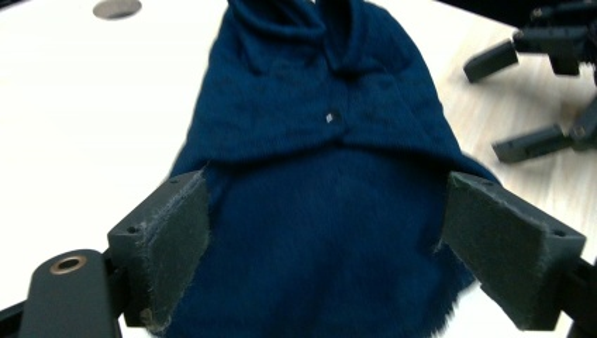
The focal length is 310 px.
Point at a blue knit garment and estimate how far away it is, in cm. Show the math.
Pixel: (321, 144)
Opposite edges: (173, 167), (484, 169)
Apparent size = sqrt((484 - 173)^2 + (169 - 167)^2) = 311 px
Physical size: about 20.3 cm
Distance from the camera = focal length * physical size / apparent size = 310 * 20.3 / 311 = 20.2 cm
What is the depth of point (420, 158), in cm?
21.1
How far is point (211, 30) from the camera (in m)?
0.32
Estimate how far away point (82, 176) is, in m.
0.21
